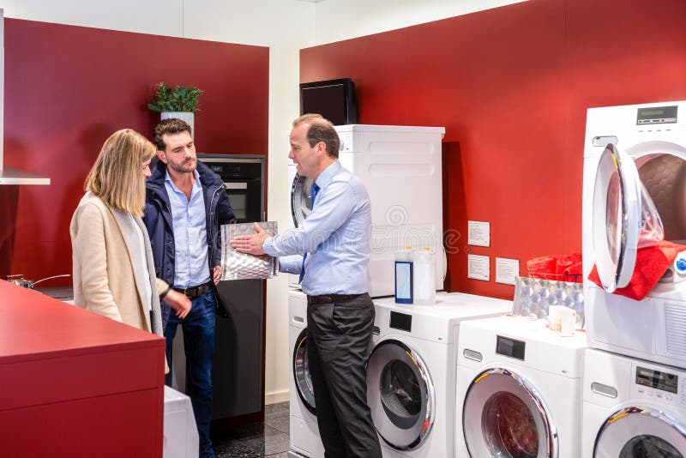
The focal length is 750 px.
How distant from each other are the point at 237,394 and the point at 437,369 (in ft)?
6.36

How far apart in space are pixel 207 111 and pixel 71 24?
1024 mm

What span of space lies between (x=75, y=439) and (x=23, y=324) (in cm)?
33

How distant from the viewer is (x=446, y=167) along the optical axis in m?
4.33

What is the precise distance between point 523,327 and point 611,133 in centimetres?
90

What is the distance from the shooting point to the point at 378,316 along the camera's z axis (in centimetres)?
371

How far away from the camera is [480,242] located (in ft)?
13.6

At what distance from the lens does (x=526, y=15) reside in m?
3.82

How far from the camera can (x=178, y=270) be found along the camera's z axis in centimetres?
374

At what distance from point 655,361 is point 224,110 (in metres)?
3.60

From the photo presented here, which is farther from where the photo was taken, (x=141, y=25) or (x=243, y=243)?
(x=141, y=25)

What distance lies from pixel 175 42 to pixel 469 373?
3.12 metres

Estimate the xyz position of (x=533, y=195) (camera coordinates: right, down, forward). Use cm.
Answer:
(97, -17, 382)

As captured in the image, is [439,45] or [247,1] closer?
[439,45]

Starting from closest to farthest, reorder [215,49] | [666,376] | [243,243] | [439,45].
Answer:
[666,376] < [243,243] < [439,45] < [215,49]

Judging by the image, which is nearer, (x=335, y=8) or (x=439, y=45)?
(x=439, y=45)

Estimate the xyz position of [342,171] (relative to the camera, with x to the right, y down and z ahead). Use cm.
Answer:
(0, -26, 340)

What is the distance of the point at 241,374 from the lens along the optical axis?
4.89 m

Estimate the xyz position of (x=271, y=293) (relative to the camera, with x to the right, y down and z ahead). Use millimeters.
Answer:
(-546, 494, 5719)

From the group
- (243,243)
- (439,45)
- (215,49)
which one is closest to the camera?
(243,243)

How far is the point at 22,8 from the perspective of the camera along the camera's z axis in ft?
15.1

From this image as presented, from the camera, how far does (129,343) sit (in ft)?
4.51

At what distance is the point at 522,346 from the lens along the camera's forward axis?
2951 mm
